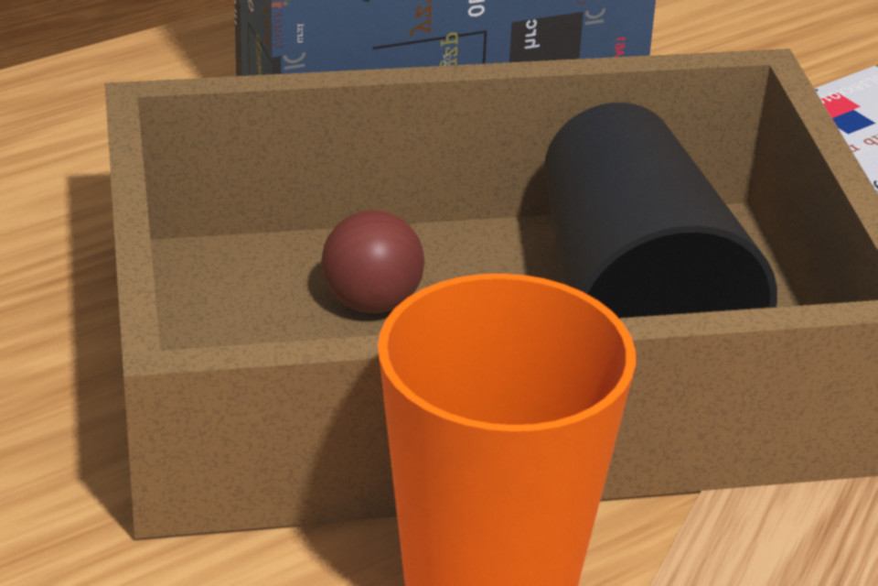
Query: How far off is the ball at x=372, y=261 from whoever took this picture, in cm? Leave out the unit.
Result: 83.5
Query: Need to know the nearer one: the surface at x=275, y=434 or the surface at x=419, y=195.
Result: surface at x=275, y=434
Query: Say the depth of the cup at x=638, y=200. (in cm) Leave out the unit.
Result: 79.9
